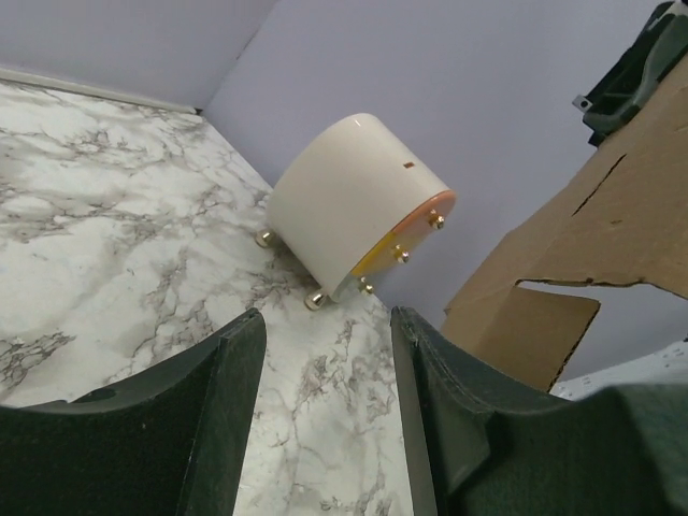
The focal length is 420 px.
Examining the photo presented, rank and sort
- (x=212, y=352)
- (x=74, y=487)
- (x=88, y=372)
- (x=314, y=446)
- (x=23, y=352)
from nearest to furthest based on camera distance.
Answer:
(x=74, y=487)
(x=212, y=352)
(x=23, y=352)
(x=88, y=372)
(x=314, y=446)

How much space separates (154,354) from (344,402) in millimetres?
243

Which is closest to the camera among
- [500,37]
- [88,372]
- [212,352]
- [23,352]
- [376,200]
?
[212,352]

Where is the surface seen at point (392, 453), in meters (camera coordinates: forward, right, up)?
(0.517, 0.055, -0.233)

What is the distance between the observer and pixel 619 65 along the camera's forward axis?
0.377 metres

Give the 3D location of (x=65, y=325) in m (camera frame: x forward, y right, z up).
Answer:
(0.328, -0.223, -0.048)

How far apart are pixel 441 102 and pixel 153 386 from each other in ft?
2.594

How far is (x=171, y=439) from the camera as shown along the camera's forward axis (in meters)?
0.068

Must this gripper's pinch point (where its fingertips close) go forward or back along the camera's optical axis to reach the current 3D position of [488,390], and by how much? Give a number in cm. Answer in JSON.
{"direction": "back", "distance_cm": 7.4}

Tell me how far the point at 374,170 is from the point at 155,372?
1.617 feet

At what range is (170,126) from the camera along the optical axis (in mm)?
715

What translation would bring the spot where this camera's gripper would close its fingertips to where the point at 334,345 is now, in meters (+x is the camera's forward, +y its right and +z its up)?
(0.448, -0.011, -0.097)

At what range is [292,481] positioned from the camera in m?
0.380

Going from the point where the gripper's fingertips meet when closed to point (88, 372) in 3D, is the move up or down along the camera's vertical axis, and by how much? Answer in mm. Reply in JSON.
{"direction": "down", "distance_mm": 64}

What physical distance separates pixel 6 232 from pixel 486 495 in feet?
1.390

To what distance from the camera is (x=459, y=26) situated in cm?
73.2

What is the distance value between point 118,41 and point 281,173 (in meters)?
0.368

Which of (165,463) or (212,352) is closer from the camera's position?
(165,463)

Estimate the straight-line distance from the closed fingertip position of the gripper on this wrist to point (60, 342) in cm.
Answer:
27.2

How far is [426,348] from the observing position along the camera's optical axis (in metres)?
0.102

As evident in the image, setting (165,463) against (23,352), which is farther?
(23,352)

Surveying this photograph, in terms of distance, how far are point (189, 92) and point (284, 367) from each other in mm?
616

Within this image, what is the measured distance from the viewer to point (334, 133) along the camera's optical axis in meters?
0.567

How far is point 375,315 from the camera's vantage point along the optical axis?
2.542 feet

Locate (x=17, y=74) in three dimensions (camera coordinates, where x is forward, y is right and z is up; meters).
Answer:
(0.508, -0.402, 0.230)

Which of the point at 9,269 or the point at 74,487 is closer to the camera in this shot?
the point at 74,487

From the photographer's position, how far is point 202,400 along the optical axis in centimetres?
8.3
